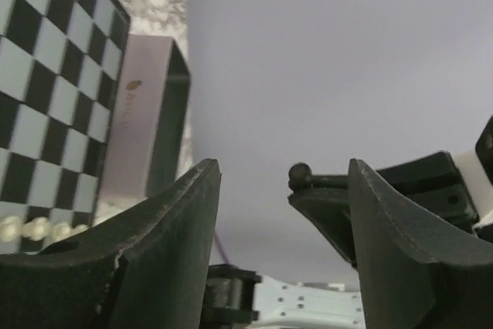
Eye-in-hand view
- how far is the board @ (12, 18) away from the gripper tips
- 221 mm.
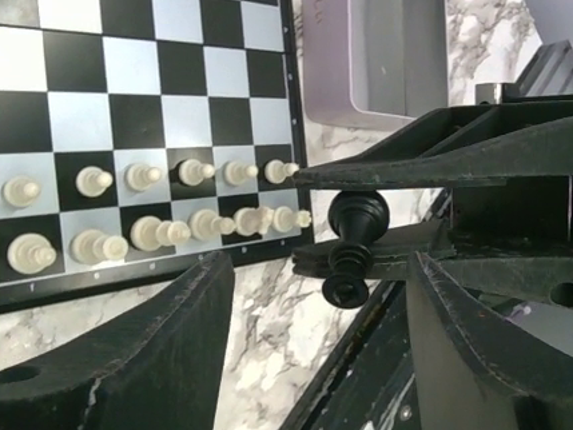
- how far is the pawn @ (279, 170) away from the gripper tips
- 251 mm.
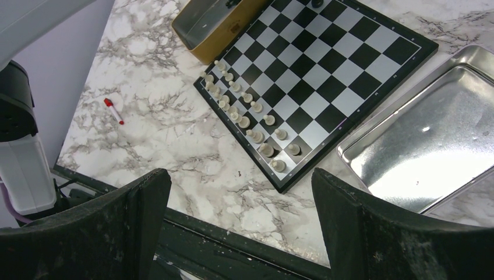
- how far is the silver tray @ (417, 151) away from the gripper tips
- 267 mm.
